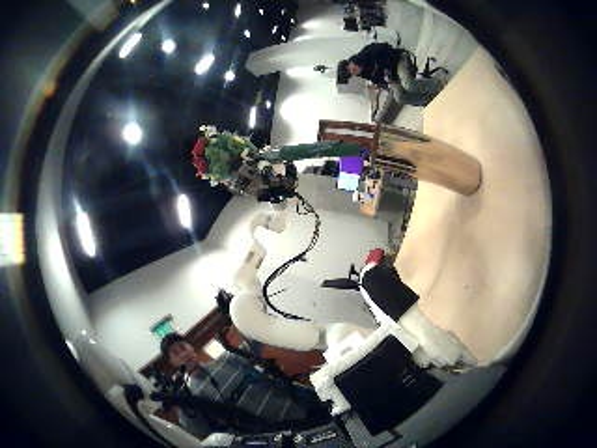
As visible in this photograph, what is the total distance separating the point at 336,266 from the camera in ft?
7.911

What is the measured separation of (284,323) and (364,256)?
2.448 meters

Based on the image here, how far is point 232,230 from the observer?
3.276 metres

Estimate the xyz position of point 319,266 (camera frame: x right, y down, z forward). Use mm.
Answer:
(463, 811, 2456)

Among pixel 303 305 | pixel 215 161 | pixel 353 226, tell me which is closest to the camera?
pixel 215 161

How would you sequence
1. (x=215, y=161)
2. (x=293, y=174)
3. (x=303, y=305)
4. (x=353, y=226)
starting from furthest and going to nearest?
(x=353, y=226), (x=303, y=305), (x=293, y=174), (x=215, y=161)

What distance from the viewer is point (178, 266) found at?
2.346 m

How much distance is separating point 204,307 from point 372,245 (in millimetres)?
3026

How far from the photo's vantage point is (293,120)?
3914mm

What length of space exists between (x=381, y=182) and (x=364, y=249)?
1685mm

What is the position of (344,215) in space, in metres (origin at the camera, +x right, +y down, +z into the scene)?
(1.061, -0.102, 2.918)

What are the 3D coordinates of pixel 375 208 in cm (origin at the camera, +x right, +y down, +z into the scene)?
(76.8, -11.5, 122.4)

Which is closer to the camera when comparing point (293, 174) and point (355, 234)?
point (293, 174)

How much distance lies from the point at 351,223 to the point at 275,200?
2576 millimetres

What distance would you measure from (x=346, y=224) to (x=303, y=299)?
5.400 feet

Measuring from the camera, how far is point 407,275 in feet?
1.509

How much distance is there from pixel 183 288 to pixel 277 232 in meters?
2.444

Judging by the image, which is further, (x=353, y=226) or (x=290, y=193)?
(x=353, y=226)

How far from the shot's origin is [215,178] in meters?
0.386

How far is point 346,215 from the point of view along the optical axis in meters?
2.912

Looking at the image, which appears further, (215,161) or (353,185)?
(353,185)

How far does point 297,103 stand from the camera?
370.5 centimetres

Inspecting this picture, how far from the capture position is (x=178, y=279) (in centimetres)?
204.4
